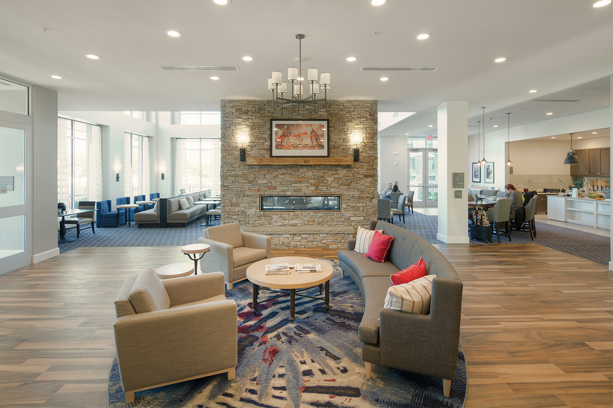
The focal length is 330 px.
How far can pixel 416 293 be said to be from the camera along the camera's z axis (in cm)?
234

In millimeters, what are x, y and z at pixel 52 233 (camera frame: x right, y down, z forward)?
(-4665, 537, 5996)

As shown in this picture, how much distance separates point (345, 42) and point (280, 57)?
0.93m

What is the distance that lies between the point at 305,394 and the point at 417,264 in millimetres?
1404

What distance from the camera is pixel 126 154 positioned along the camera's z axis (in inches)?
471

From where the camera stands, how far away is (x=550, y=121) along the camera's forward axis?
9.67m

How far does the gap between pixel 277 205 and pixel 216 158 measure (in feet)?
28.7

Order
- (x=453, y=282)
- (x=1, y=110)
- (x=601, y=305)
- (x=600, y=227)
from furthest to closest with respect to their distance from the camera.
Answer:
(x=600, y=227) > (x=1, y=110) > (x=601, y=305) > (x=453, y=282)

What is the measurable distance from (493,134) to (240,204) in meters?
10.3

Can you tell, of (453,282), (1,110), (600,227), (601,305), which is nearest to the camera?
(453,282)

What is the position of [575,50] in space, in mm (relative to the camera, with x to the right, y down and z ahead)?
(3434, -1961, 4172)

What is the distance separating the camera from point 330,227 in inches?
275

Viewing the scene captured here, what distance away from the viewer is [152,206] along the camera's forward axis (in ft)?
40.0

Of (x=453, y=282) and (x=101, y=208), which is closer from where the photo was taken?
(x=453, y=282)

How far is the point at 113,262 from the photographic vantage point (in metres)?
5.65

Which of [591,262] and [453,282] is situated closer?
[453,282]

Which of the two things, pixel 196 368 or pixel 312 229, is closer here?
pixel 196 368

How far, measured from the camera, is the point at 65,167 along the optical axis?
9.24 metres

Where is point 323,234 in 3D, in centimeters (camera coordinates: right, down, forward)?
(35, 66, 697)

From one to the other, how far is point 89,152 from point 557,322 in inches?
472

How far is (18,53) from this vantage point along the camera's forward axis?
13.7ft

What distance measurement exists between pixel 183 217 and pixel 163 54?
628 centimetres

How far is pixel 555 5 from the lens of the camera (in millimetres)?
3035
